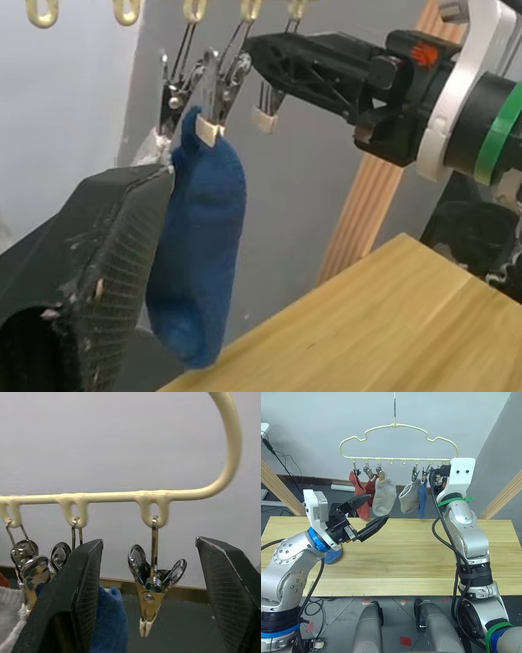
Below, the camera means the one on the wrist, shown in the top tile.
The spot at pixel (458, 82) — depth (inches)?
Approximately 9 in.
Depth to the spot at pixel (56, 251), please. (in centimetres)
It's roughly 7 cm from the lens.
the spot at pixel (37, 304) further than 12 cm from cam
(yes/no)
no
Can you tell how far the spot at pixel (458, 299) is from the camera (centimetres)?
Depth: 56 cm.
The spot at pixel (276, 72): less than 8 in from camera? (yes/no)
no
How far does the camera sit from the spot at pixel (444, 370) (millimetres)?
468 mm or so.
